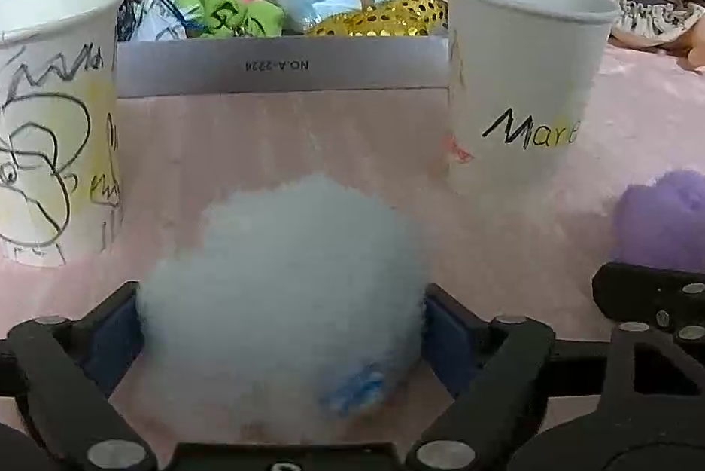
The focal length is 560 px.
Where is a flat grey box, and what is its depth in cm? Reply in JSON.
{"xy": [280, 65], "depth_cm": 32.9}
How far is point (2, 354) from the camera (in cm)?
8.5
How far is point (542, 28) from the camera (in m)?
0.180
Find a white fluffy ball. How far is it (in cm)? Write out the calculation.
Location: (288, 283)
Endpoints: (138, 308), (423, 308)
Span in pixels = 423 - 138 = 285 px
Real span: about 6.7 cm
Distance = focal length * real span / span in pixels = 560 * 6.7 / 285 = 13.2 cm
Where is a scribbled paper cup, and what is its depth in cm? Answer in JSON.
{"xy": [29, 117], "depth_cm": 16.1}
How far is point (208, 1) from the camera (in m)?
0.370
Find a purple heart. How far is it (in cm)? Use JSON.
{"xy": [691, 224], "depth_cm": 15.3}
